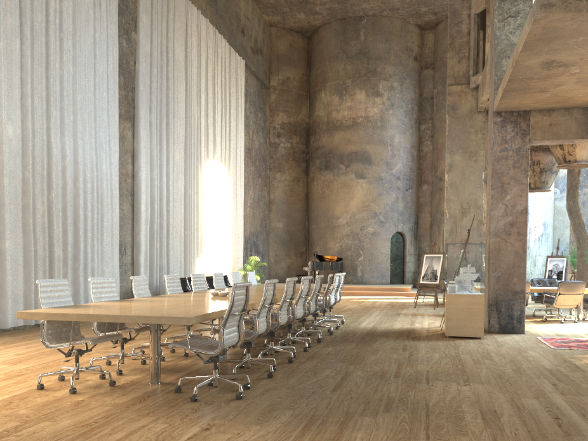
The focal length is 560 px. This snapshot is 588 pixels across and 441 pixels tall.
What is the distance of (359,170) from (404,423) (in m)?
20.4

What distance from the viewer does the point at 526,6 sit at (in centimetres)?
995

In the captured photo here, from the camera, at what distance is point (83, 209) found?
11.4m

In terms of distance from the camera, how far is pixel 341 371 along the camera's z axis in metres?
6.03

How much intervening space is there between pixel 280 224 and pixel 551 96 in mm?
16917

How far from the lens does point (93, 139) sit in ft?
38.7

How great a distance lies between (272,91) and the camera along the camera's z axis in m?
25.4

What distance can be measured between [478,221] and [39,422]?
1453 cm

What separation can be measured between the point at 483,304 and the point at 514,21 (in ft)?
16.1

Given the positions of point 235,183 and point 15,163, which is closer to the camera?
point 15,163

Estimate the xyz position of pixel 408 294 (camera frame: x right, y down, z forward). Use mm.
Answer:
(4288, 2773, 20644)

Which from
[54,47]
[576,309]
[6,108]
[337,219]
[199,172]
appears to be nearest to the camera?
[6,108]

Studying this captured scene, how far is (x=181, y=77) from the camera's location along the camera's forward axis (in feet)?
52.8

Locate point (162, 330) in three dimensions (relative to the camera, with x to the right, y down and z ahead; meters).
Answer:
(-1.67, 1.39, 6.96)

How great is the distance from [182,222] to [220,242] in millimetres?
2917

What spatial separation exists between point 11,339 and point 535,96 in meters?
8.94

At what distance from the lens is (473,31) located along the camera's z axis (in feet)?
55.0

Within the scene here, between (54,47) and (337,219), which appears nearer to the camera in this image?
(54,47)

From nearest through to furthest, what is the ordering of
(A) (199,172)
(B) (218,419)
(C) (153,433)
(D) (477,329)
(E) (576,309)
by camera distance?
(C) (153,433) < (B) (218,419) < (D) (477,329) < (E) (576,309) < (A) (199,172)

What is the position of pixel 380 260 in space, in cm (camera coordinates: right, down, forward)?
(366, 170, 2364)

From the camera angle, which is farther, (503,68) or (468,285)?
(468,285)

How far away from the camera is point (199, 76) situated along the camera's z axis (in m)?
17.4

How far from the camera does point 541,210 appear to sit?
74.8 feet
